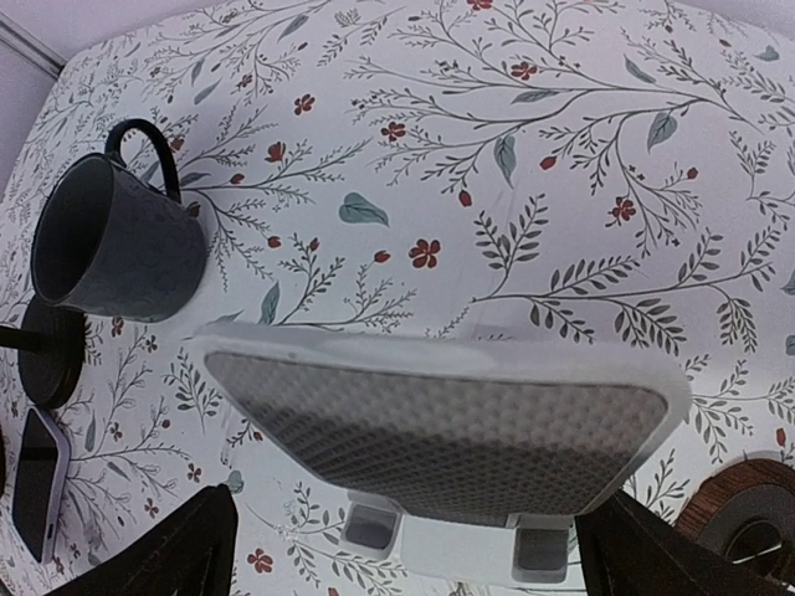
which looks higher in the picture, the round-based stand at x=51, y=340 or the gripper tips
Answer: the round-based stand at x=51, y=340
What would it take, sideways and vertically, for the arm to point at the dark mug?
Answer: left: 143 millimeters / up: 30 millimeters
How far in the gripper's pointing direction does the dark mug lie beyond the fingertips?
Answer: roughly 114 millimeters
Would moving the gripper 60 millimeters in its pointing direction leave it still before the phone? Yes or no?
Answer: yes
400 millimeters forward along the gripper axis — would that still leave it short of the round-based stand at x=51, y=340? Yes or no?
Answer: no
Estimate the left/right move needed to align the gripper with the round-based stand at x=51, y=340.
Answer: left: 293 millimeters
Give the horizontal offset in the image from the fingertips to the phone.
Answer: left: 301 millimeters
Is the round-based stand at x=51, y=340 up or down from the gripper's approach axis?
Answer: down
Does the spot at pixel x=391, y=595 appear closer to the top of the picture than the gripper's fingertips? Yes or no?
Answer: no
